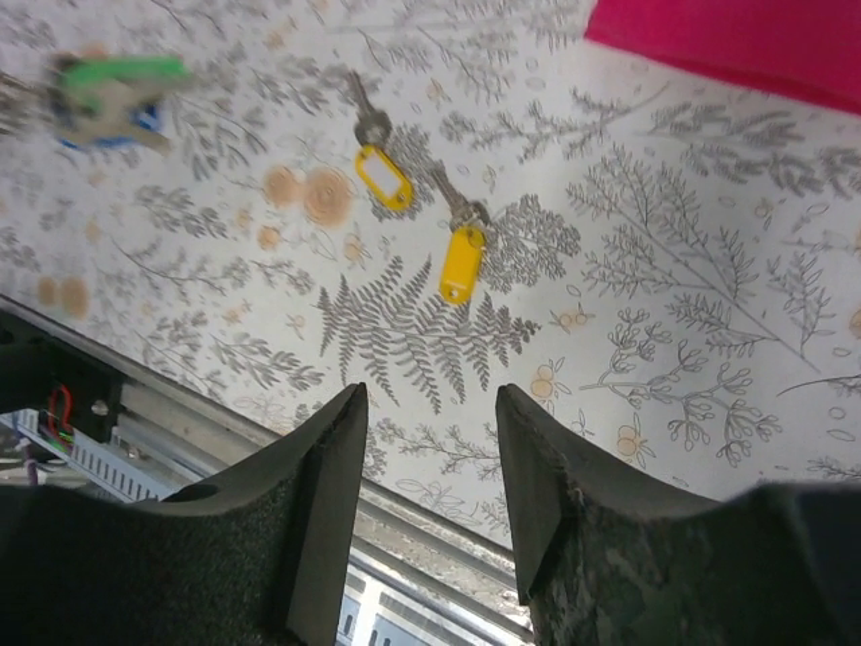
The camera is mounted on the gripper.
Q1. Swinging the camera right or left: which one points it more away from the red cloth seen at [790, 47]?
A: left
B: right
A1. A

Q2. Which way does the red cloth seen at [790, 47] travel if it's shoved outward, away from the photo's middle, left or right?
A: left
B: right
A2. B

